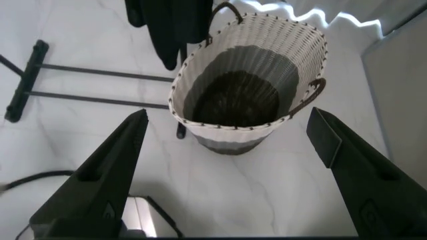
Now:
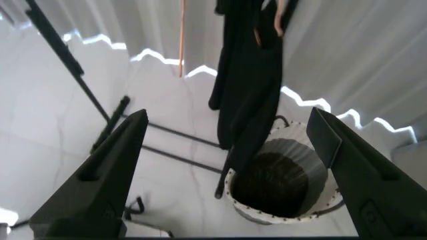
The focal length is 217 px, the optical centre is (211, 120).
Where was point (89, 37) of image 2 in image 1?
out of view
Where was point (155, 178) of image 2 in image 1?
[101, 131]
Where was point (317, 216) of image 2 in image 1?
[290, 116]
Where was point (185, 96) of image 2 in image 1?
[120, 29]
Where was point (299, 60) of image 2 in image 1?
out of view
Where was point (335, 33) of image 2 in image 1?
out of view
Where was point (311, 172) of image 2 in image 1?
[281, 83]
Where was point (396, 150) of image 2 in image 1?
[366, 50]
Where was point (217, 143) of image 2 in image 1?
[169, 77]
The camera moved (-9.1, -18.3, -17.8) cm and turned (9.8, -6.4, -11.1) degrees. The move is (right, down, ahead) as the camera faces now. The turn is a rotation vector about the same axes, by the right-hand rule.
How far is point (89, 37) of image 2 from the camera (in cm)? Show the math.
In image 1: out of view, so can't triangulate
Depth ~ 155.7 cm
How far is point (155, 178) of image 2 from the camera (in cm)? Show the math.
In image 1: (101, 131)
Lens distortion: small
Without the rotation = (101, 131) rotated by (-9.8, 6.4, 11.1) degrees = (125, 149)
Shift in x = 125 - 155 = -30 px
Pixels from centre = 125 - 211 = -86 px
Depth = (focal length * move right - pixels from centre * move ahead) / shift = (217 * (-9.1) - (-86) * (-17.8)) / (-30) = (-1974.7 - 1530.8) / (-30) = -3505.5 / (-30) = 116.8 cm
